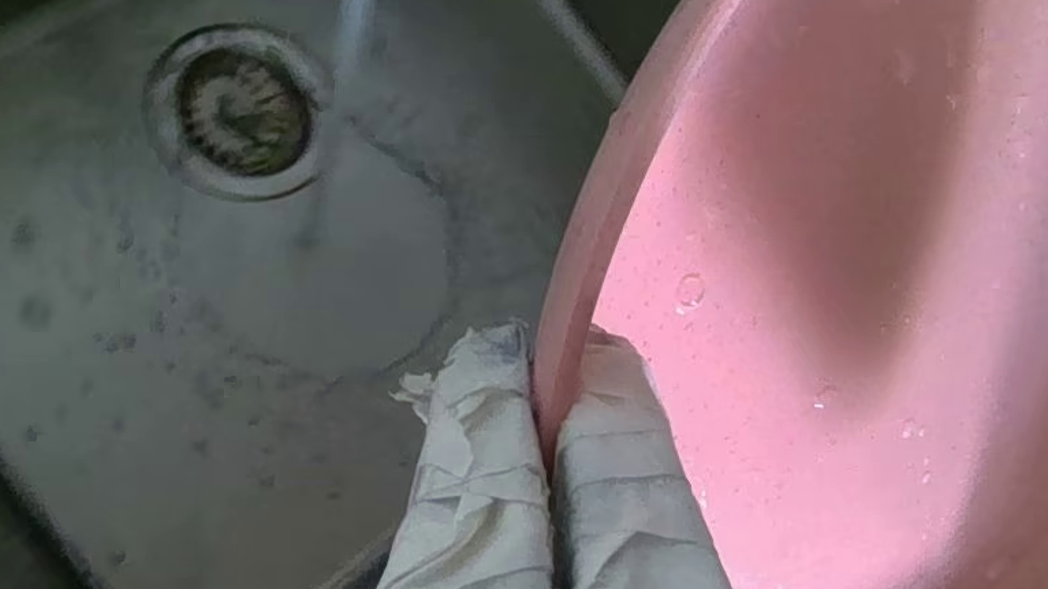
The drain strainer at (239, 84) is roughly 106 mm across.
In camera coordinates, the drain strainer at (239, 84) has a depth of 577 mm.
